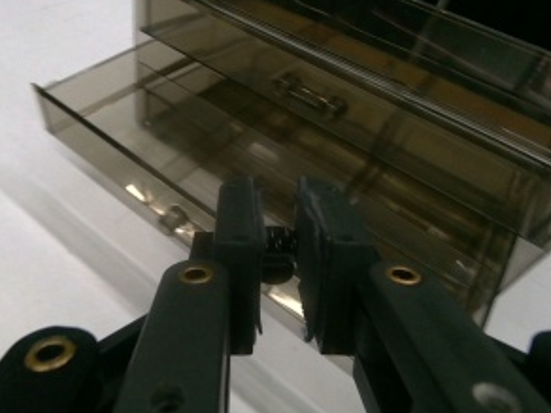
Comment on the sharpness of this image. The image is somewhat soft and grainy, with little fine detail.
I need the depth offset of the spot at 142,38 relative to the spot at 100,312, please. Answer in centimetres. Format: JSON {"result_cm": 4.2}
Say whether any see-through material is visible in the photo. Yes, there is.
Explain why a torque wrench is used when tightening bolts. It lets you tighten a bolt to a set torque, so that it is neither too loose nor overtightened.
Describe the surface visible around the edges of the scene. A plain, whitish surface
